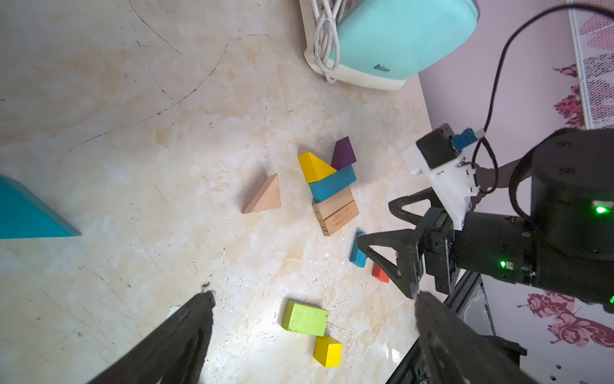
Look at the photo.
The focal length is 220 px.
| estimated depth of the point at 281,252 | 0.291 m |
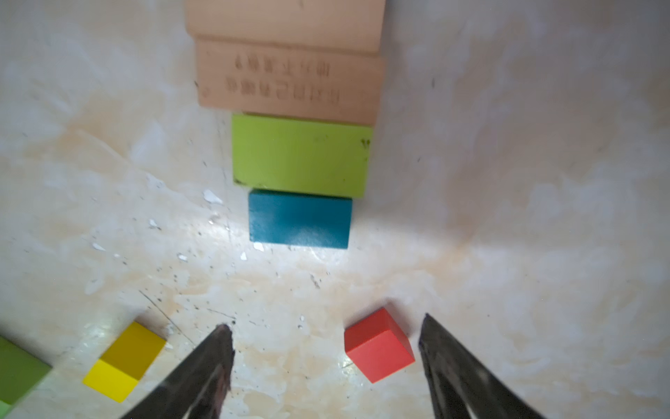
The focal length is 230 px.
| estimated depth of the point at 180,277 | 0.142 m |
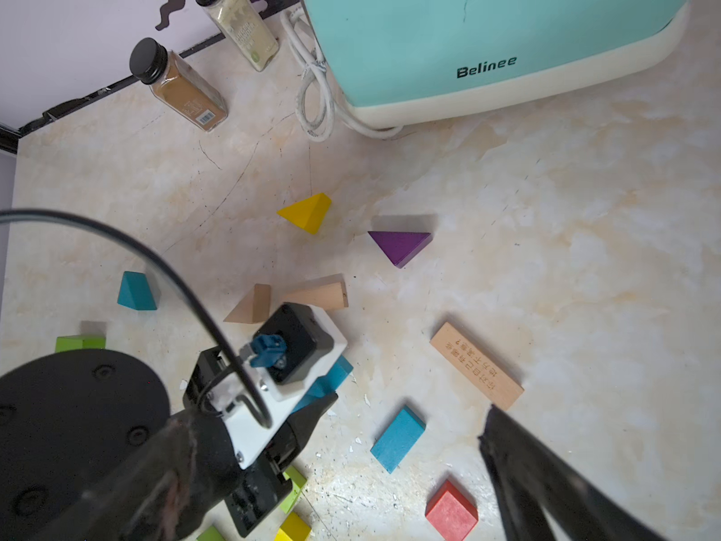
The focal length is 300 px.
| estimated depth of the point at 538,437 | 0.263 m |
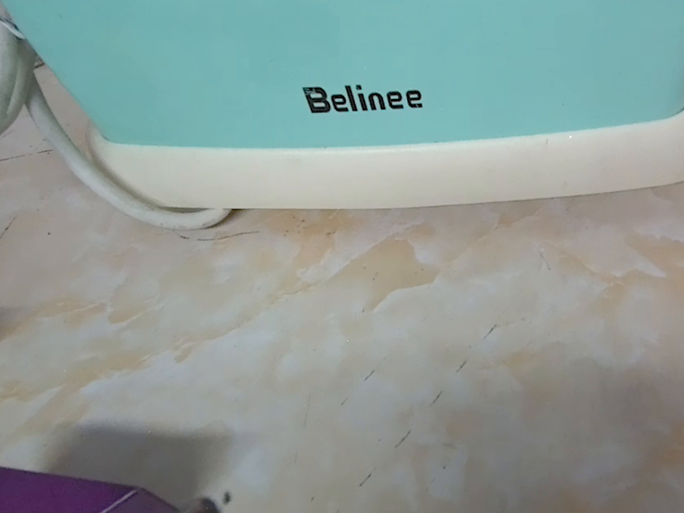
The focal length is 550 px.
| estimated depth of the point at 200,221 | 0.262 m |
